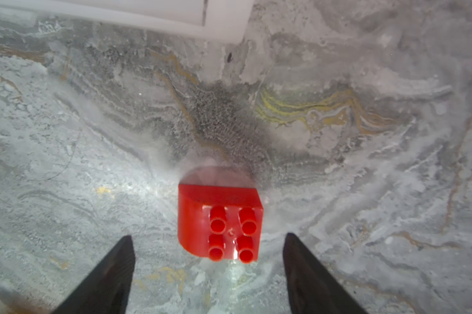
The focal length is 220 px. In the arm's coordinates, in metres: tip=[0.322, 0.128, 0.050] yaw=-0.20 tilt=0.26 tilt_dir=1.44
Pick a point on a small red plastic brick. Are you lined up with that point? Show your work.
Small red plastic brick: pixel (219, 213)
Going straight down, the gripper lands at: (207, 220)
Offset right in the image ≈ 0.006 m
Offset up in the image ≈ 0.004 m
Image right, in the arm's axes = (cos(yaw), sin(yaw)) = (cos(-0.20), sin(-0.20)) = (0.980, -0.199)
Image up, in the arm's axes = (-sin(yaw), cos(yaw)) = (0.199, 0.980)
Move = offset right × image right + offset up × image up = 0.006 × (0.980, -0.199) + 0.004 × (0.199, 0.980) = (0.007, 0.003) m
Target = tip + move = (0.322, 0.128) + (0.007, 0.003) = (0.329, 0.131) m
Length of the move = √(0.007² + 0.003²) = 0.008 m
Lined up (within 0.02 m)? 0.008 < 0.02, so yes
